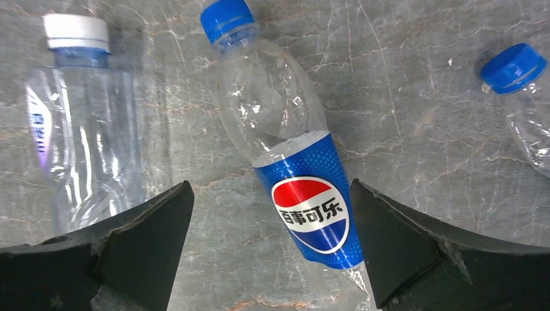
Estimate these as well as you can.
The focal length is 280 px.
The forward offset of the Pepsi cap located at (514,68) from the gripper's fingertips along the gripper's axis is 8 centimeters.
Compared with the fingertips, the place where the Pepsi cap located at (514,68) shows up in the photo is higher.
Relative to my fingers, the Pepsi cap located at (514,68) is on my right.
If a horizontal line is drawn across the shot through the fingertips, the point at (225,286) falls below it.
